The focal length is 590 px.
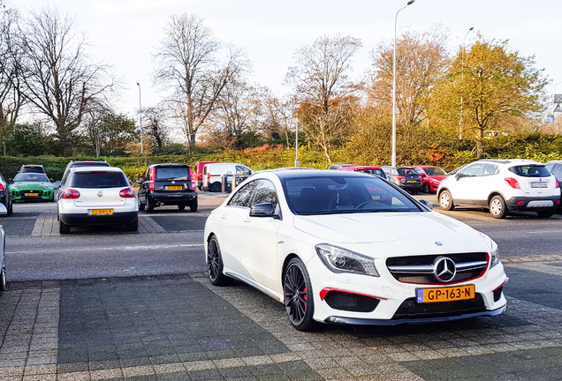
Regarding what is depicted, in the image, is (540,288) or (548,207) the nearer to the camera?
(540,288)

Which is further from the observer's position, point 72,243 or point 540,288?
point 72,243

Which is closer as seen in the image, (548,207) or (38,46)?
(548,207)

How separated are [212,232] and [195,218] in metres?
10.2

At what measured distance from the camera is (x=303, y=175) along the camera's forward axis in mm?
6602

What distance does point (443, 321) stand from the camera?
5297mm

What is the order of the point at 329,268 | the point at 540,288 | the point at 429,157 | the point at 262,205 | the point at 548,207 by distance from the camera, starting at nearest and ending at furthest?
1. the point at 329,268
2. the point at 262,205
3. the point at 540,288
4. the point at 548,207
5. the point at 429,157

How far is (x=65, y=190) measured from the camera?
13.8 meters

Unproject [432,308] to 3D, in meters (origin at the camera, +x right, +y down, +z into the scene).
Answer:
(1.22, 0.95, 4.77)

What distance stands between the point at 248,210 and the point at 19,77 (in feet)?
161

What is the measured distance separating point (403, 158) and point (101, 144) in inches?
1245

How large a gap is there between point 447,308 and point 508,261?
5.26 metres

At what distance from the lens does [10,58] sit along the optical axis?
4772 centimetres

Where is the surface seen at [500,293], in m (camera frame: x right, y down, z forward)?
(1.95, 0.91, 5.23)

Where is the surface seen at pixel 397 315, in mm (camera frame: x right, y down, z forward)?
(930, 1001, 4730)

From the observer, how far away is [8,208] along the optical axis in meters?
18.3

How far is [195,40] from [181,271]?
52.3m

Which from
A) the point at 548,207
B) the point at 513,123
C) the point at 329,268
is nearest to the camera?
the point at 329,268

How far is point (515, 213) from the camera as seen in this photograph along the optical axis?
63.3 feet

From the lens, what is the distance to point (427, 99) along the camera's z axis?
47.1 meters

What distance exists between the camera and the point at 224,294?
704cm

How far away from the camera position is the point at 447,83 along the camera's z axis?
4038 centimetres

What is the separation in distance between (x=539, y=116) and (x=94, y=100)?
37745 millimetres
